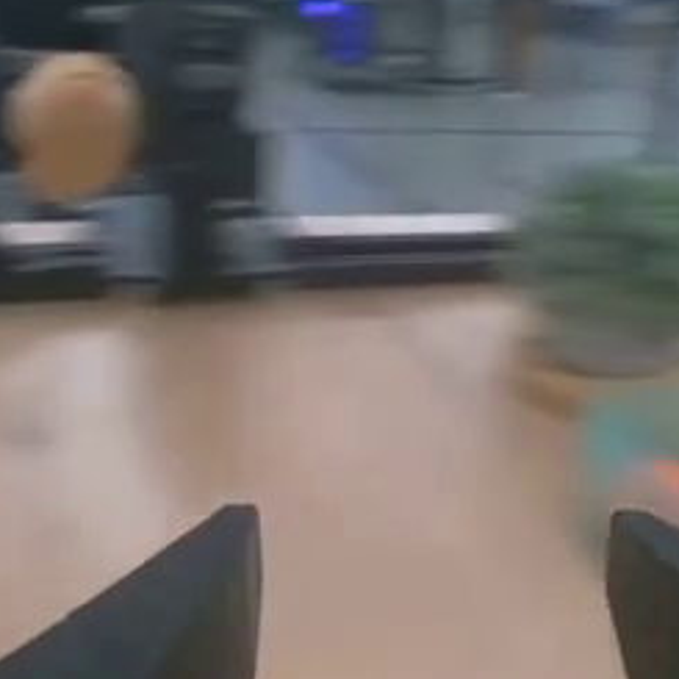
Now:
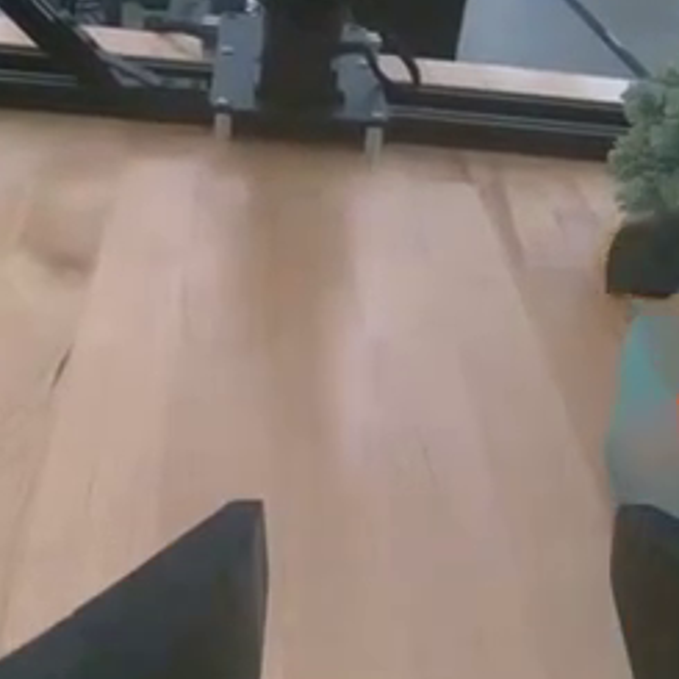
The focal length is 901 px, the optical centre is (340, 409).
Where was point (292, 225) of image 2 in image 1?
[226, 373]
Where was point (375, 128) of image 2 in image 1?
[269, 279]
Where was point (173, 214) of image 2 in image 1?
[111, 379]
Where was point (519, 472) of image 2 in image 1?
[511, 550]
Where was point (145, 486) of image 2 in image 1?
hidden
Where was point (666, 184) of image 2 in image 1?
[573, 286]
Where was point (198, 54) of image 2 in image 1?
[85, 235]
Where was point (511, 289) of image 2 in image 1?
[441, 398]
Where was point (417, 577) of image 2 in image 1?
[459, 659]
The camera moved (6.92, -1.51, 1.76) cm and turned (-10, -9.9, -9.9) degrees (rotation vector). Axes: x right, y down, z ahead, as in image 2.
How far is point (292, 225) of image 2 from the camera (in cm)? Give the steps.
Match in image 1: (226, 373)
Lens distortion: small
Without the rotation = (226, 373) rotated by (10, 9.9, 9.9) degrees = (403, 208)
Disparity in x = 403 − 292 = 111 px
Pixels from centre = 403 − 340 = 63 px
Depth = (focal length × move right − pixels from centre × move ahead) / disparity = (901 × 6.92 − 63 × 1.76) / 111 = (6234.92 − 110.88) / 111 = 6124.04 / 111 = 55.2 cm
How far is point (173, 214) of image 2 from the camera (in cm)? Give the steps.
Match in image 1: (111, 379)
Lens distortion: small
Without the rotation = (111, 379) rotated by (10, 9.9, 9.9) degrees = (289, 197)
Disparity in x = 289 − 173 = 116 px
Pixels from centre = 289 − 340 = -51 px
Depth = (focal length × move right − pixels from centre × move ahead) / disparity = (901 × 6.92 − (-51) × 1.76) / 116 = (6234.92 − (-89.76)) / 116 = 6324.68 / 116 = 54.5 cm
